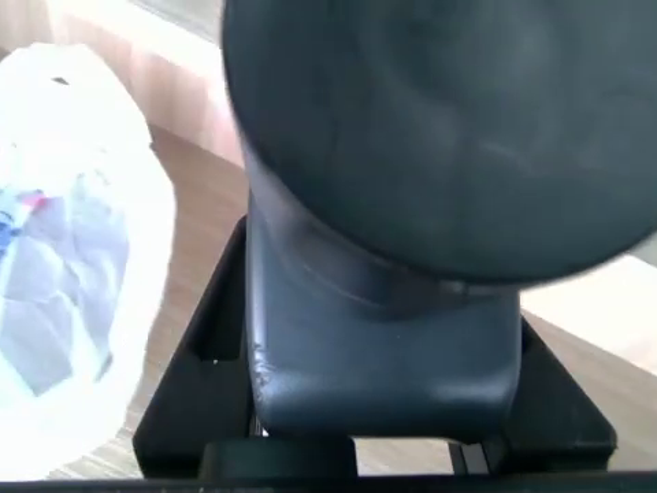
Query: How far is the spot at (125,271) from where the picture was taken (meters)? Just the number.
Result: 0.437
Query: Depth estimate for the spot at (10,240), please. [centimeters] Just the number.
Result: 42.7
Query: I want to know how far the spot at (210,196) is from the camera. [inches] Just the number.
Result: 21.6
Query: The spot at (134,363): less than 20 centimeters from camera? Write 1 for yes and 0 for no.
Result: 0
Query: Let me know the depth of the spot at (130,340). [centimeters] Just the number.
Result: 42.1
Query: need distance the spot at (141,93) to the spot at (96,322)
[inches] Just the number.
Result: 10.6
